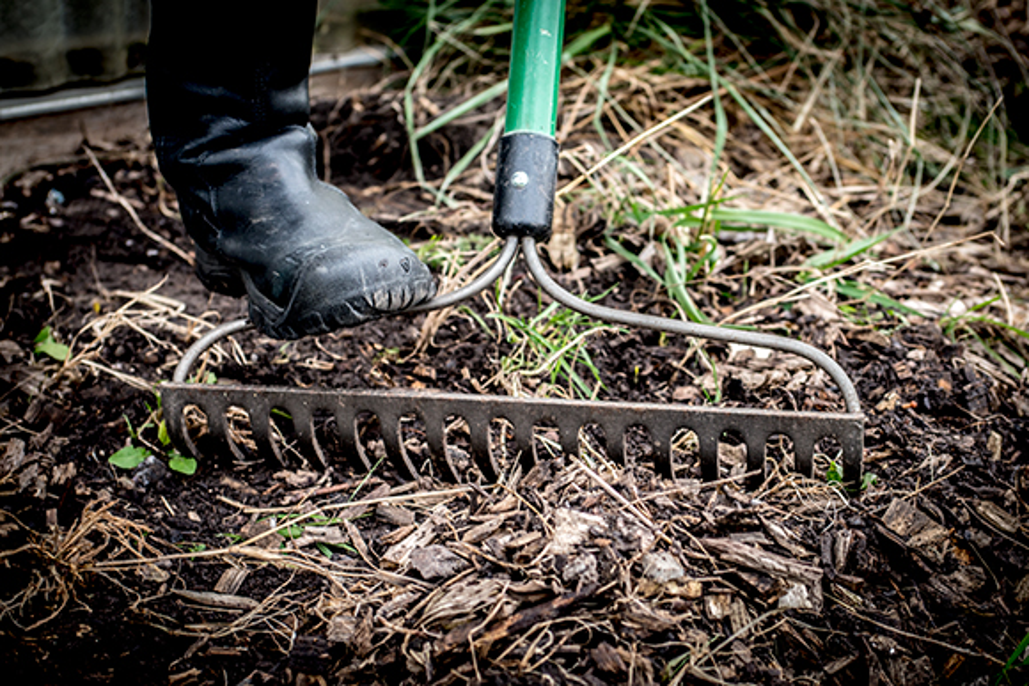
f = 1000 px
**Question:** Estimate the distance between the camera and the boot toe. Tell me briefly.
**Answer:** About 0.530 m.

**Question:** What's the z-distance of the point at column 346, row 541 from the camera? Tell me briefly.
**Answer:** Its depth is about 0.538 m.

**Question:** Please estimate how far the boot toe at column 345, row 291 lies from the point at column 346, row 541. Tell me briefly.
**Answer:** Somewhere around 0.134 m.

**Question:** How far from the curved metal rake neck at column 588, row 311 is the point at column 912, row 541? Tell me briefly.
**Answer:** Looks like 0.211 m.

**Question:** How long would a straight line from the point at column 426, row 564 to the point at column 804, row 389 be? Tell me briefly.
**Answer:** Somewhere around 0.261 m.

**Question:** Does the point at column 804, row 389 or the point at column 426, row 564 sit farther from the camera? Tell me briefly.
**Answer:** That's the point at column 804, row 389.

